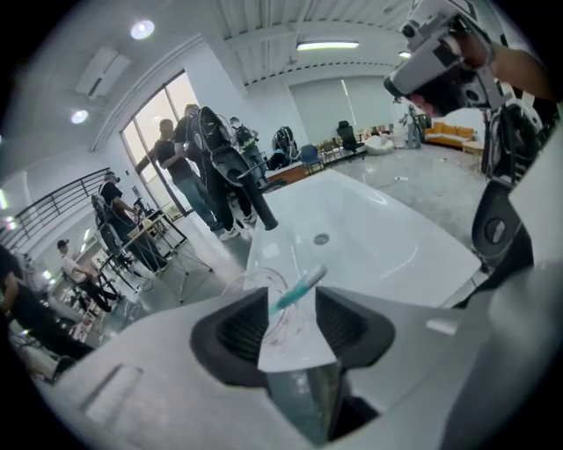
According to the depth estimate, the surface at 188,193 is 1.53 m from the camera.
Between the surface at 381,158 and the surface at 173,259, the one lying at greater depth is the surface at 381,158.
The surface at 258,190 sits 0.35 m from the camera.
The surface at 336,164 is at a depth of 3.60 m.
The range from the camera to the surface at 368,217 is 0.31 m.
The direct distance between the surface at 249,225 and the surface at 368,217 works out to 1.47 m.
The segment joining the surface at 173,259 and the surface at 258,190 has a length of 2.23 m.
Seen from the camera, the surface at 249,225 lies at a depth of 1.62 m.
